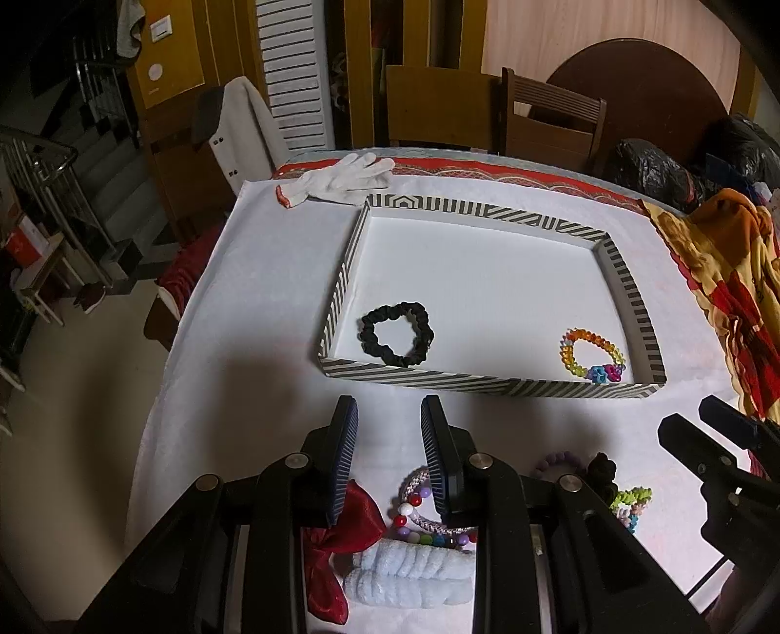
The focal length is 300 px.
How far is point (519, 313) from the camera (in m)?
0.285
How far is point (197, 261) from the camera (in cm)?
80.6
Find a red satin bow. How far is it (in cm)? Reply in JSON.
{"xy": [359, 529], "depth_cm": 15.6}
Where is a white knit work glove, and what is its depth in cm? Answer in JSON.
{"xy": [347, 181], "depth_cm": 41.7}
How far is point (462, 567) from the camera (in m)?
0.142
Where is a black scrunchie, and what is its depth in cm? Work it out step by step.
Position in the image: (383, 313)
Edges: (362, 342), (431, 329)
Span in pixels = √((431 - 362)² + (342 - 329)²) = 70 px
Actual span ≈ 6.2 cm
Depth = focal length · actual span / span in pixels = 300 · 6.2 / 70 = 26.6 cm
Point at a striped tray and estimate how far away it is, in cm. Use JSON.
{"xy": [646, 360], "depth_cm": 23.2}
